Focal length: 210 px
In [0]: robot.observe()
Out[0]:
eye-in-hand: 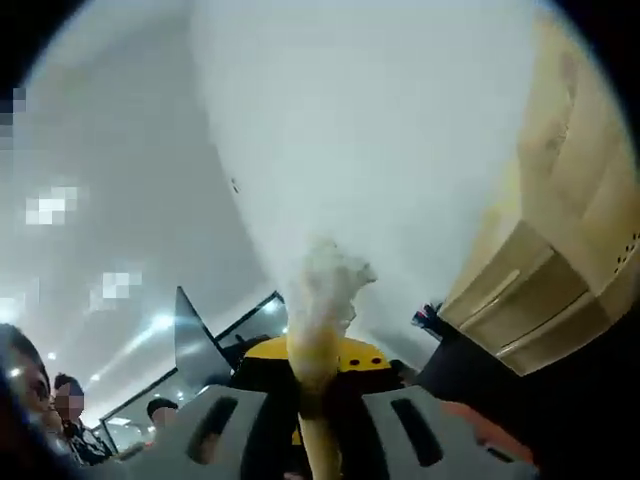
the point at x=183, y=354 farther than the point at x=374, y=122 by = 9.7in
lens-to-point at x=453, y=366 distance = 12.4in
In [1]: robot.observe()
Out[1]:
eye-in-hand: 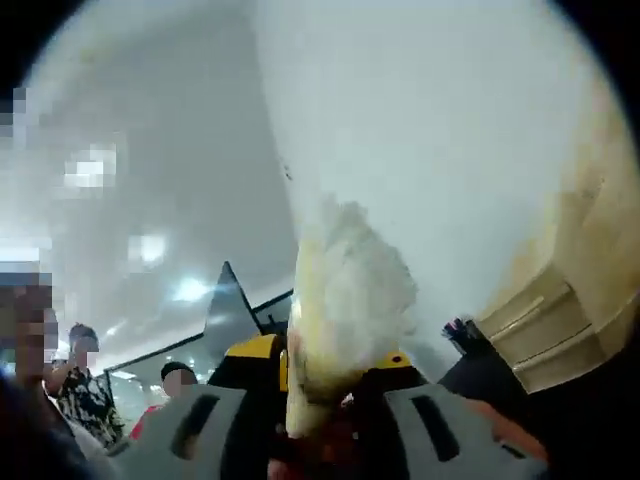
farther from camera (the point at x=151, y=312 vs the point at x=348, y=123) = the point at x=151, y=312
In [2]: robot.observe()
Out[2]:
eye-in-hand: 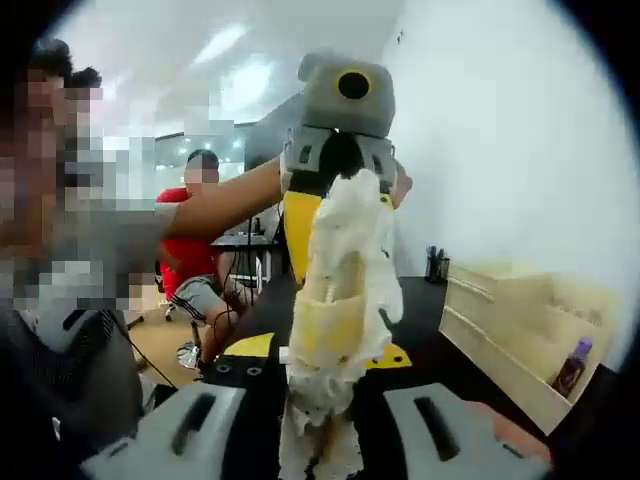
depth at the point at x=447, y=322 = 13.3in
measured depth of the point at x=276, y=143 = 31.9in
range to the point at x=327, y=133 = 6.1in
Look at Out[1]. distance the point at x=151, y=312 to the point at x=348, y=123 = 101.6in
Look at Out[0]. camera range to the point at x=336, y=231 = 30.5in
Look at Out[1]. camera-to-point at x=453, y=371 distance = 17.5in
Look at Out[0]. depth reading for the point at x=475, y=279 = 4.8in
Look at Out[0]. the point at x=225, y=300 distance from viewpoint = 84.4in
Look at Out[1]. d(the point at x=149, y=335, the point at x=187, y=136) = 98.3in
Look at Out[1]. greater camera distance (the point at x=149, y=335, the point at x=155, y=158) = the point at x=149, y=335
